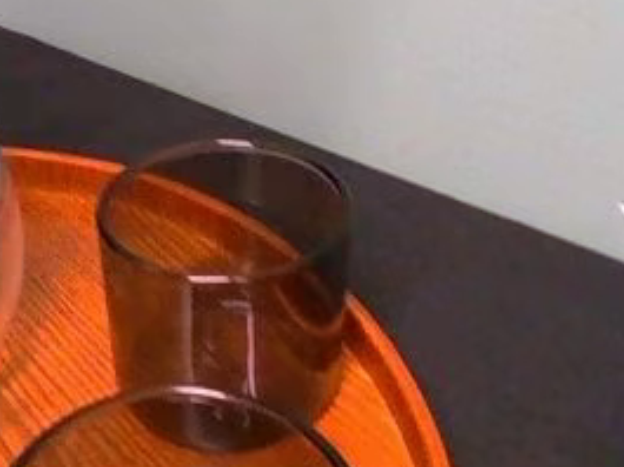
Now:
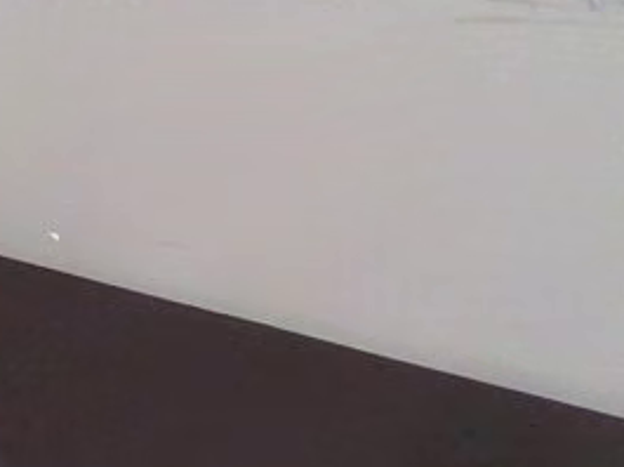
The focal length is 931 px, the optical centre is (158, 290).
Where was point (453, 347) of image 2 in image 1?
out of view
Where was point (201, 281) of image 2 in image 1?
out of view
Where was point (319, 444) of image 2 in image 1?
out of view
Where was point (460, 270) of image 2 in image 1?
out of view
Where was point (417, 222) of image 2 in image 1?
out of view
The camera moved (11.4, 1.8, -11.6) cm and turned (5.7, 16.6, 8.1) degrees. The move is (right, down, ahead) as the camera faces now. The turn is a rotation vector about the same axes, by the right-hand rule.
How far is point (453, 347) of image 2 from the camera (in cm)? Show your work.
Match in image 1: out of view, so can't triangulate
Depth by eye ≈ 39.7 cm
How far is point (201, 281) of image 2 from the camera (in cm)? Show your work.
Match in image 1: out of view, so can't triangulate
Depth by eye ≈ 43.9 cm
